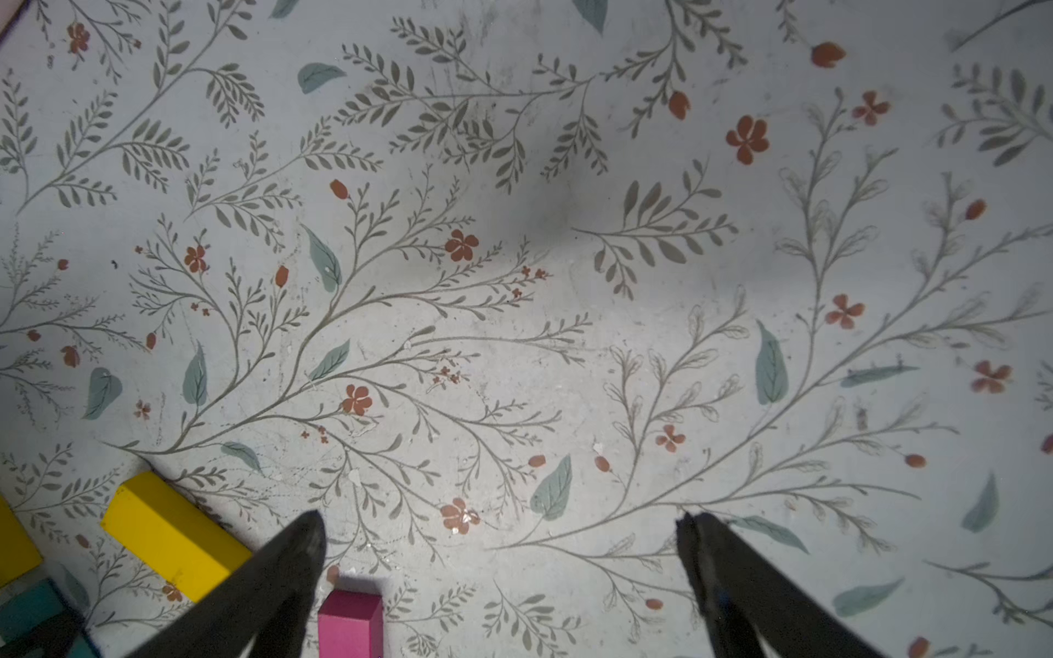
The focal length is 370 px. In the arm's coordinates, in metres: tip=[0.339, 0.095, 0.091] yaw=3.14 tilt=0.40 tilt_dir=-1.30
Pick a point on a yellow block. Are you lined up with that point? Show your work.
Yellow block: pixel (162, 528)
Spot straight below the gripper: (533, 421)
Error right in the image ≈ -0.189 m
Error up in the image ≈ -0.056 m
Image right, in the arm's axes = (cos(yaw), sin(yaw)) = (cos(3.14), sin(3.14)) = (-1.000, 0.002)
Image up, in the arm's axes = (-sin(yaw), cos(yaw)) = (-0.002, -1.000)
Move = error right × image right + error up × image up = -0.189 × (-1.000, 0.002) + (-0.056) × (-0.002, -1.000) = (0.189, 0.056) m
Target = tip + move = (0.339, 0.095) + (0.189, 0.056) = (0.528, 0.151) m
Distance to move = √(0.189² + 0.056²) = 0.197 m
Lined up (within 0.02 m)? 0.197 ≥ 0.02, so no
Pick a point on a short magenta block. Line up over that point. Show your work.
Short magenta block: pixel (352, 613)
Spot straight below the gripper: (533, 421)
Error right in the image ≈ -0.090 m
Error up in the image ≈ -0.094 m
Image right, in the arm's axes = (cos(yaw), sin(yaw)) = (cos(3.14), sin(3.14)) = (-1.000, 0.002)
Image up, in the arm's axes = (-sin(yaw), cos(yaw)) = (-0.002, -1.000)
Move = error right × image right + error up × image up = -0.090 × (-1.000, 0.002) + (-0.094) × (-0.002, -1.000) = (0.090, 0.094) m
Target = tip + move = (0.339, 0.095) + (0.090, 0.094) = (0.429, 0.189) m
Distance to move = √(0.090² + 0.094²) = 0.130 m
Lined up before the move (within 0.02 m)? 0.130 ≥ 0.02, so no
